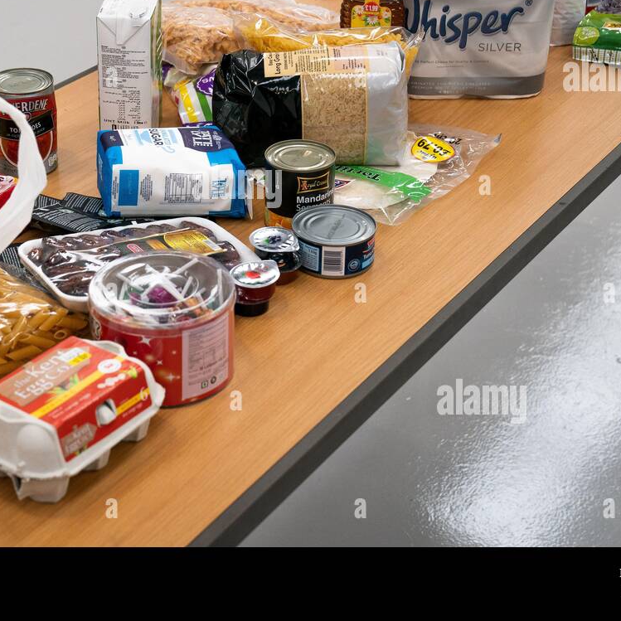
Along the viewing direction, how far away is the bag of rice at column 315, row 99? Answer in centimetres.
From the viewpoint of this photo, the bag of rice at column 315, row 99 is 176.3 centimetres away.

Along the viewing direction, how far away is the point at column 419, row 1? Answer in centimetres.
From the viewpoint of this photo, the point at column 419, row 1 is 192.3 centimetres away.

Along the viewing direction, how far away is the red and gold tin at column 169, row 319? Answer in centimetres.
From the viewpoint of this photo, the red and gold tin at column 169, row 319 is 142.2 centimetres away.

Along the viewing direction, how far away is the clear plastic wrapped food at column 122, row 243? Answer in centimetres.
From the viewpoint of this photo, the clear plastic wrapped food at column 122, row 243 is 160.9 centimetres away.

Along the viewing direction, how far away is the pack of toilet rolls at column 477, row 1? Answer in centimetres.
From the viewpoint of this photo, the pack of toilet rolls at column 477, row 1 is 191.2 centimetres away.

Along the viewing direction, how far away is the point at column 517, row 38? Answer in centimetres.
From the viewpoint of this photo, the point at column 517, row 38 is 193.9 centimetres away.

